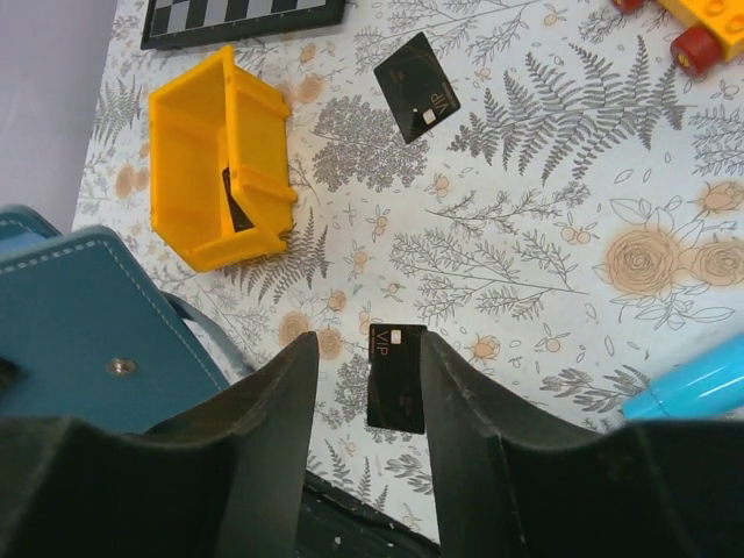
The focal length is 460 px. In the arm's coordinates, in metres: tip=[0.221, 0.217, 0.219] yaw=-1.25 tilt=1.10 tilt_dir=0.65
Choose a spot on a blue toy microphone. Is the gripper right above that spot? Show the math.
Blue toy microphone: at (703, 388)
Going straight down, the gripper lands at: (526, 345)
Gap right in the picture ≈ 0.100 m
Gap up in the picture ≈ -0.024 m
Picture right, in the arm's axes = (cos(yaw), sin(yaw)) = (cos(-1.25), sin(-1.25)) = (0.315, -0.949)
Picture up, in the arm's axes = (-sin(yaw), cos(yaw)) = (0.949, 0.315)
Move = gap right × picture right + gap up × picture up = 0.100 × (0.315, -0.949) + (-0.024) × (0.949, 0.315) = (0.009, -0.102) m
Target = tip + move = (0.221, 0.217) + (0.009, -0.102) = (0.230, 0.115) m
Distance to move = √(0.009² + (-0.102)²) = 0.102 m
Lined up (within 0.02 m)? 0.102 ≥ 0.02, so no
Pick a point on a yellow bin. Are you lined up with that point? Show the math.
Yellow bin: at (230, 116)
Going straight down, the gripper lands at: (526, 345)
Gap right in the picture ≈ -0.215 m
Gap up in the picture ≈ 0.193 m
Picture right, in the arm's axes = (cos(yaw), sin(yaw)) = (cos(-1.25), sin(-1.25)) = (0.315, -0.949)
Picture up, in the arm's axes = (-sin(yaw), cos(yaw)) = (0.949, 0.315)
Move = gap right × picture right + gap up × picture up = -0.215 × (0.315, -0.949) + 0.193 × (0.949, 0.315) = (0.115, 0.265) m
Target = tip + move = (0.221, 0.217) + (0.115, 0.265) = (0.336, 0.482) m
Distance to move = √(0.115² + 0.265²) = 0.289 m
Lined up (within 0.02 m)? 0.289 ≥ 0.02, so no
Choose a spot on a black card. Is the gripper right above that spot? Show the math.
Black card: at (412, 78)
Going straight down, the gripper lands at: (526, 345)
Gap right in the picture ≈ -0.083 m
Gap up in the picture ≈ 0.226 m
Picture right, in the arm's axes = (cos(yaw), sin(yaw)) = (cos(-1.25), sin(-1.25)) = (0.315, -0.949)
Picture up, in the arm's axes = (-sin(yaw), cos(yaw)) = (0.949, 0.315)
Move = gap right × picture right + gap up × picture up = -0.083 × (0.315, -0.949) + 0.226 × (0.949, 0.315) = (0.188, 0.150) m
Target = tip + move = (0.221, 0.217) + (0.188, 0.150) = (0.409, 0.367) m
Distance to move = √(0.188² + 0.150²) = 0.241 m
Lined up (within 0.02 m)? 0.241 ≥ 0.02, so no
